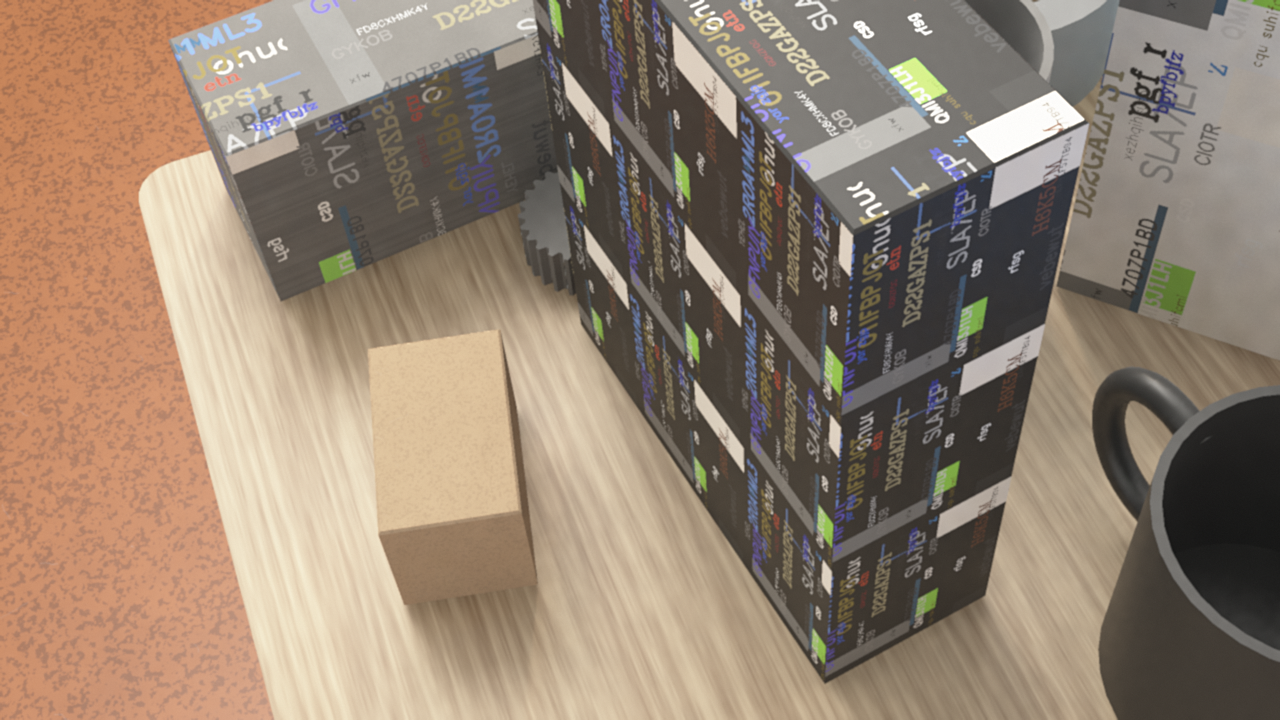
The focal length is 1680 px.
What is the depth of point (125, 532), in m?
1.378
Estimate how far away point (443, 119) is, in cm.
57.8
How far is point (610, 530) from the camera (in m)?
0.543
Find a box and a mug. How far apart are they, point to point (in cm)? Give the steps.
Box: pixel (449, 468), depth ≈ 50.7 cm
Mug: pixel (1212, 546), depth ≈ 52.2 cm
Offset across the image ≈ 23.6 cm
Depth offset = 52.2 − 50.7 = 1.5 cm
Straight-line distance = √(offset across the image² + depth offset²) = √(23.6² + 1.5²) = 23.6 cm
